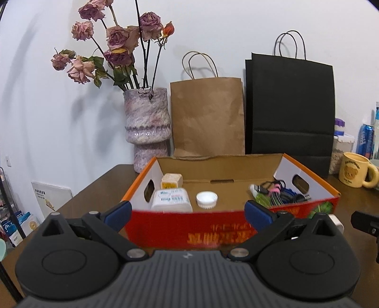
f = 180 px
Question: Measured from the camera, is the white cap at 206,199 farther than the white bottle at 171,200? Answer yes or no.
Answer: yes

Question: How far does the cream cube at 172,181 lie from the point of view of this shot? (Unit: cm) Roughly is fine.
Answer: 38 cm from the camera.

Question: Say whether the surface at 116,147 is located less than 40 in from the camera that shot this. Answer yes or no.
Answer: yes

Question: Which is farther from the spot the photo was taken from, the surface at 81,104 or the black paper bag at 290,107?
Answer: My answer is the surface at 81,104.

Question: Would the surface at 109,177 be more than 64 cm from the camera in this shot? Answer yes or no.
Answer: no

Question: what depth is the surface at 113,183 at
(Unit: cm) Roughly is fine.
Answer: It's roughly 45 cm from the lens.

